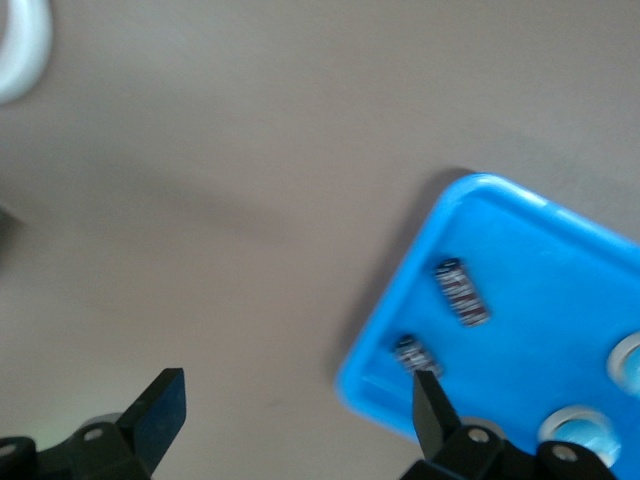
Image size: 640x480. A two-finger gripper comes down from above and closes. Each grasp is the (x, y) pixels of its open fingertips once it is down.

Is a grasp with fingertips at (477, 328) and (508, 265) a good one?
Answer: No

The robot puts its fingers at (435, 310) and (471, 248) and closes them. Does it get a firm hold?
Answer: Yes

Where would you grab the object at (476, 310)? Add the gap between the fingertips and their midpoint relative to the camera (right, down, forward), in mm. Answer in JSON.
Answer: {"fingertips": [[435, 300], [481, 276]], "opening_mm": 49, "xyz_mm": [129, 43, 371]}

